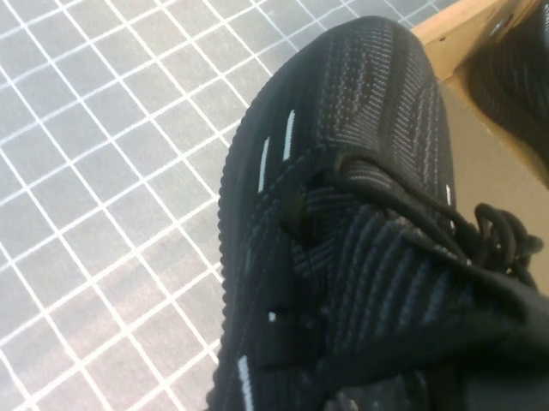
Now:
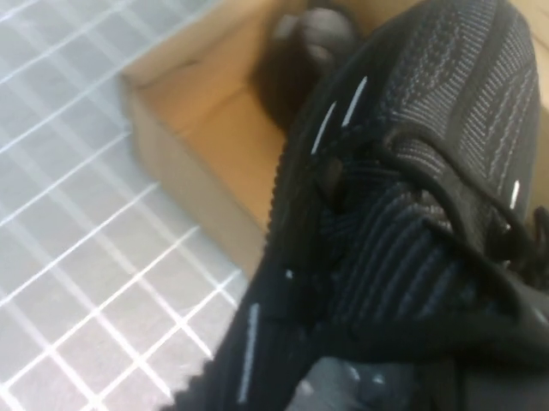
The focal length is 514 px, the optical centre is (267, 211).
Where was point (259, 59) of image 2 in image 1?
[469, 49]
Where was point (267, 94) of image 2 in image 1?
[468, 83]
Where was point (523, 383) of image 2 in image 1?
on the gripper
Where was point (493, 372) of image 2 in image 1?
on the gripper
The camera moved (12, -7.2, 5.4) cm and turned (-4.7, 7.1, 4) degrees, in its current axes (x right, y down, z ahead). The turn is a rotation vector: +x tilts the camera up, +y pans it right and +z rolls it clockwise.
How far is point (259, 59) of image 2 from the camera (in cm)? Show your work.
In image 1: (469, 49)
Lens distortion: small
Corrected for the turn = (469, 49) rotated by (4.7, -7.1, -4) degrees = (391, -3)
Shift in x = 391 - 259 = 132 px
Pixels from centre = 391 - 267 = 124 px
Depth = (focal length × move right - pixels from centre × move ahead) / shift = (514 × 12 - 124 × 5.4) / 132 = (6168 - 669.6) / 132 = 5498.4 / 132 = 41.7 cm
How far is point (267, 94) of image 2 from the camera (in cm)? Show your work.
In image 1: (468, 83)
Lens distortion: small
Corrected for the turn = (468, 83) rotated by (4.7, -7.1, -4) degrees = (391, 32)
Shift in x = 391 - 267 = 124 px
Pixels from centre = 391 - 267 = 124 px
Depth = (focal length × move right - pixels from centre × move ahead) / shift = (514 × 12 - 124 × 5.4) / 124 = (6168 - 669.6) / 124 = 5498.4 / 124 = 44.3 cm
